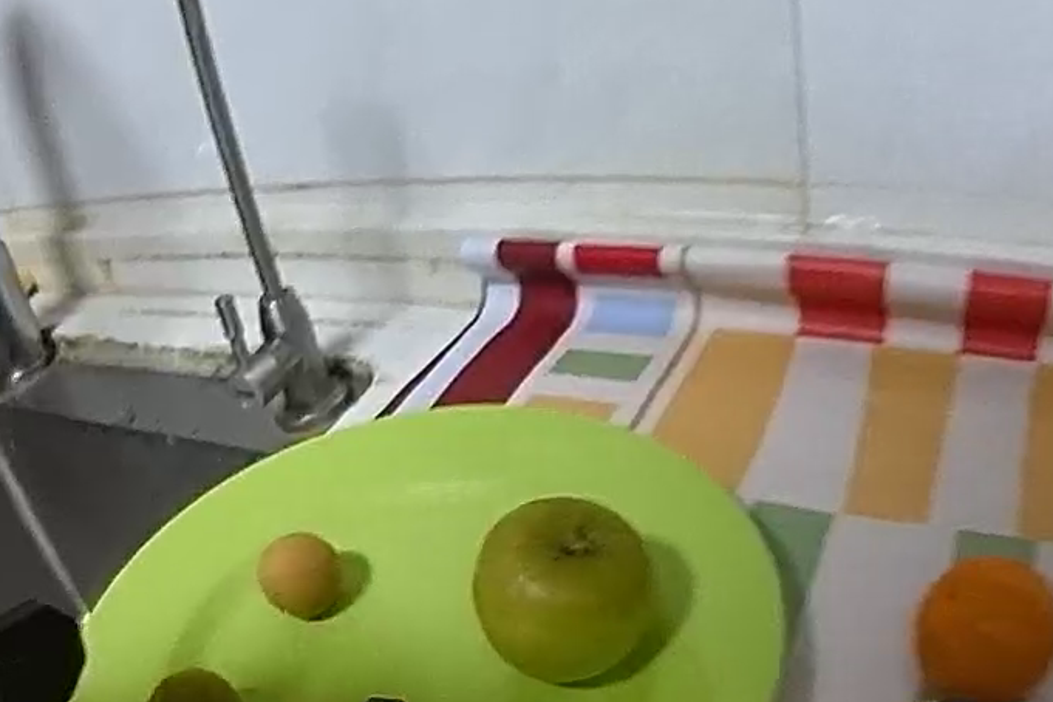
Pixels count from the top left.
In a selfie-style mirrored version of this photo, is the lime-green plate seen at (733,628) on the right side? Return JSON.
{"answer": "no"}

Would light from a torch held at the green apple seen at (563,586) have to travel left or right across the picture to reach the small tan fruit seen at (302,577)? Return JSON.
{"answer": "left"}

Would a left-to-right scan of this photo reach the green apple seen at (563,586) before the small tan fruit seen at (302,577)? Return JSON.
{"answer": "no"}

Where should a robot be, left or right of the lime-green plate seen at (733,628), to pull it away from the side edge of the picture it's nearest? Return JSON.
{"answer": "left"}

